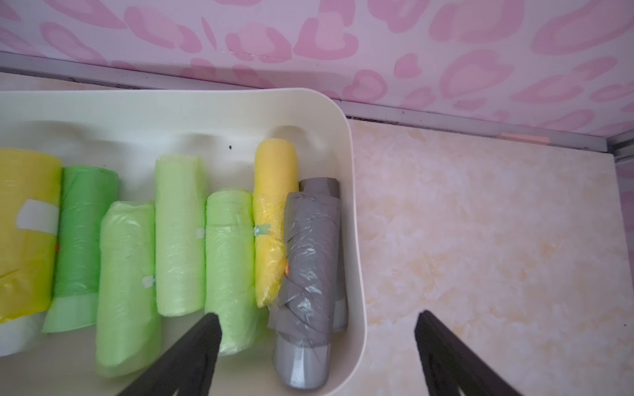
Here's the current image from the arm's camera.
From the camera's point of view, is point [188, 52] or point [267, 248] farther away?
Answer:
Point [188, 52]
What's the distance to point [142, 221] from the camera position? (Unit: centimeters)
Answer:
Around 22 centimetres
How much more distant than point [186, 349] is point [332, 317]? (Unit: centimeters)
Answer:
Around 12 centimetres
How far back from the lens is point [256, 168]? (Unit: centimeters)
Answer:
Around 24 centimetres
